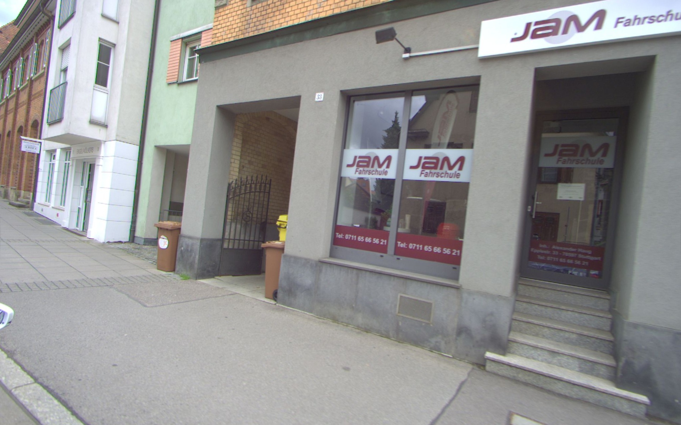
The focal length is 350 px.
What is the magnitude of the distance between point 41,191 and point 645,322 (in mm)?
18634

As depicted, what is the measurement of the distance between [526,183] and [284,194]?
571 cm

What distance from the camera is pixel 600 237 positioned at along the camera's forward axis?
23.8ft

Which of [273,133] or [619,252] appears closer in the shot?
[619,252]

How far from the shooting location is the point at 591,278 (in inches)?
177

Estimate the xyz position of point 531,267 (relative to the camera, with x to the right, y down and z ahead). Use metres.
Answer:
(2.65, 0.61, 4.88)

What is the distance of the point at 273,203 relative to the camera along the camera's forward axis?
8.37 metres

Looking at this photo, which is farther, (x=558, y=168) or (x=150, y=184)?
(x=150, y=184)

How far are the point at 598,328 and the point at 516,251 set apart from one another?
1287 millimetres

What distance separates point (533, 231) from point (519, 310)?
3.87 ft

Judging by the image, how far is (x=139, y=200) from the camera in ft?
31.8

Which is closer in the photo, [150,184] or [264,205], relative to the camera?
[264,205]

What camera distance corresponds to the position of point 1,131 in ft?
69.6

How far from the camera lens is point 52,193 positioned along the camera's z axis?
47.1 ft

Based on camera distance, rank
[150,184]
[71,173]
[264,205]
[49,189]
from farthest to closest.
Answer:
[49,189], [71,173], [150,184], [264,205]

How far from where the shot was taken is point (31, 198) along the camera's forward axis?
16.0 m

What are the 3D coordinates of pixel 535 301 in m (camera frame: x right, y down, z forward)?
(2.46, 0.98, 4.46)

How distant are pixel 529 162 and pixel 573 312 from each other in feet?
5.89

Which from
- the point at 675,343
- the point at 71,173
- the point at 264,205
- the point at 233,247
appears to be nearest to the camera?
the point at 675,343

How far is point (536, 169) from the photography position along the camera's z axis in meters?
4.88

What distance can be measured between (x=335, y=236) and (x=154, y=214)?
6739 millimetres

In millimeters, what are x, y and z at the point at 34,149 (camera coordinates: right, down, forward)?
(-12406, -2809, 14143)

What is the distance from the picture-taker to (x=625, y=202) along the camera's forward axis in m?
4.26
